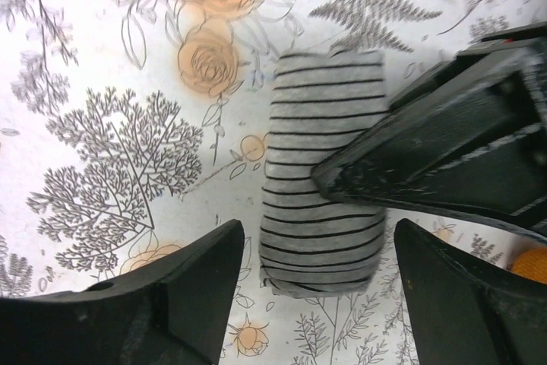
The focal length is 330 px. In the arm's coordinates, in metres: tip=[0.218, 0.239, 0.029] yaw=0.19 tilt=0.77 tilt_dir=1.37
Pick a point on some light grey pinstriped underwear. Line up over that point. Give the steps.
Light grey pinstriped underwear: at (306, 217)
Where the gripper would land: (318, 226)
Offset right in the picture ≈ -0.008 m
Offset up in the picture ≈ 0.008 m
Picture right, in the arm's axes = (cos(yaw), sin(yaw)) = (cos(0.19), sin(0.19)) = (0.982, 0.189)
Picture up, in the arm's axes = (-sin(yaw), cos(yaw)) = (-0.189, 0.982)
Move = offset right × picture right + offset up × picture up = -0.008 × (0.982, 0.189) + 0.008 × (-0.189, 0.982) = (-0.009, 0.006) m
Goal = tip + move = (0.218, 0.239) + (-0.009, 0.006) = (0.209, 0.245) m
Length of the move = √((-0.009)² + 0.006²) = 0.011 m
Lined up already (within 0.02 m)? 0.011 < 0.02, so yes
